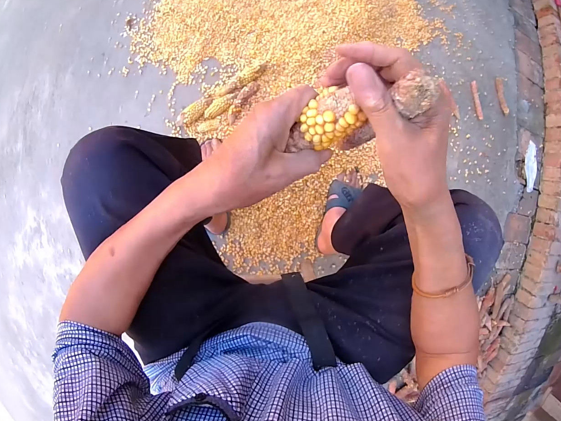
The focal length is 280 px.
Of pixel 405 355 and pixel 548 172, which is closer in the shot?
pixel 405 355

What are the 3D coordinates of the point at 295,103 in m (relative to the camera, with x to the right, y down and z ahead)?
(0.010, -0.080, 0.200)

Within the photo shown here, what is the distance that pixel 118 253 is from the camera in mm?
215

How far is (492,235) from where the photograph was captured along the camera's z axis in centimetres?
26.2

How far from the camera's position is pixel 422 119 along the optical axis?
0.539 ft

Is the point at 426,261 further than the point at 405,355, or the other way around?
the point at 405,355

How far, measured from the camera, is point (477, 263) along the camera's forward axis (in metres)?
0.265

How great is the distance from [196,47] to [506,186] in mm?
1082

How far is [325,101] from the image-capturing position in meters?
0.196

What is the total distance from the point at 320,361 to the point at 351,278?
0.423 feet

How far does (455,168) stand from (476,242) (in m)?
0.587

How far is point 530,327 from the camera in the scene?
2.324ft

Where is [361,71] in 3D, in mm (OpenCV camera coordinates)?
(46, -85, 150)

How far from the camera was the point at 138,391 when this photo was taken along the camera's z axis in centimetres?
22.3

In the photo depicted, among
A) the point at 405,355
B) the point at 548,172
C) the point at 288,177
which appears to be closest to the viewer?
the point at 288,177

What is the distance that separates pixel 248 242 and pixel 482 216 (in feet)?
1.938

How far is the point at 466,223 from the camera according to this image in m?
0.272

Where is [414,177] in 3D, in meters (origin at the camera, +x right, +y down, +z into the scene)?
(0.089, -0.023, 0.172)

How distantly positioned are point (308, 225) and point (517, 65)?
1020mm

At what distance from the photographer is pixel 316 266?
0.767m

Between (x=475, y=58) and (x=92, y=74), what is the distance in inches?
48.80

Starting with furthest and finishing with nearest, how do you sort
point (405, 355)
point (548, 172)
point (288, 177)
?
point (548, 172) > point (405, 355) > point (288, 177)

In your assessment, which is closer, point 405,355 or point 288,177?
point 288,177
